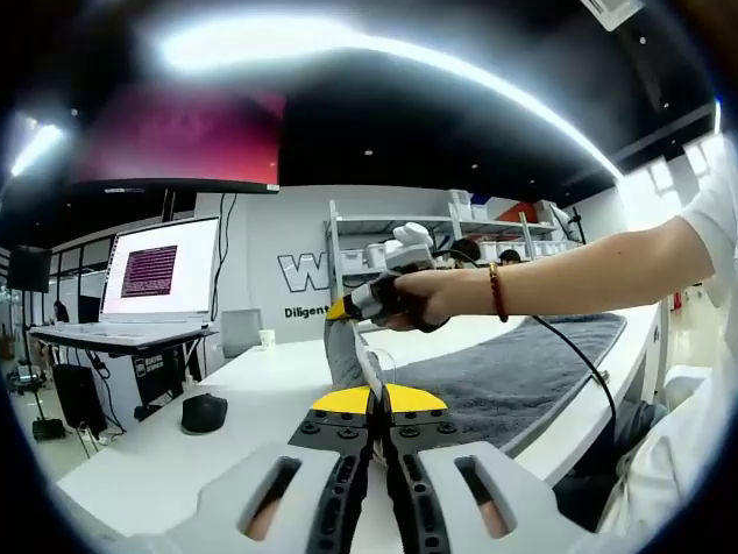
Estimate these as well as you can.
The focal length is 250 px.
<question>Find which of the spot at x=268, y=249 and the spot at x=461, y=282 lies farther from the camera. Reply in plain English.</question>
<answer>Looks like the spot at x=268, y=249.</answer>
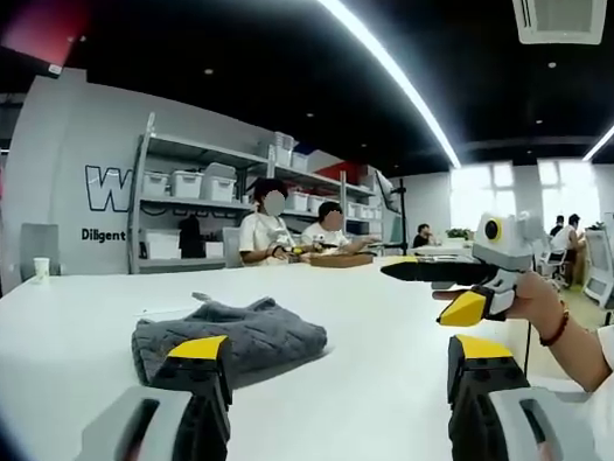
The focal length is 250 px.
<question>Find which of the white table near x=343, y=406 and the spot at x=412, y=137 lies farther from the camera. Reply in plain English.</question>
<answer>Looks like the spot at x=412, y=137.</answer>
